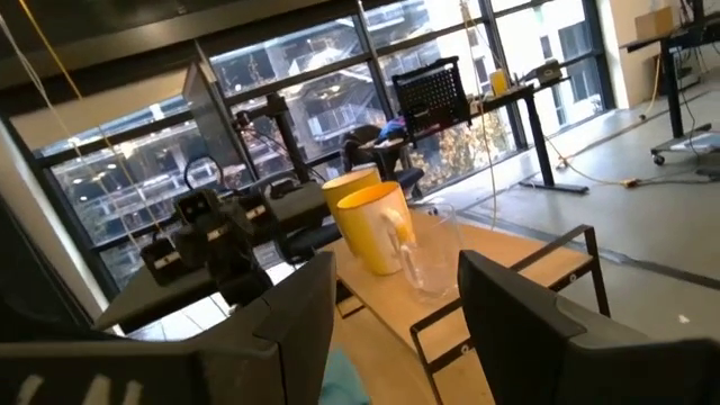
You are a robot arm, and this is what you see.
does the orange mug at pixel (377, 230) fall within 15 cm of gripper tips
No
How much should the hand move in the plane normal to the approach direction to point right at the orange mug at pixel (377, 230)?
Right by 0.1 cm, then down by 13.1 cm
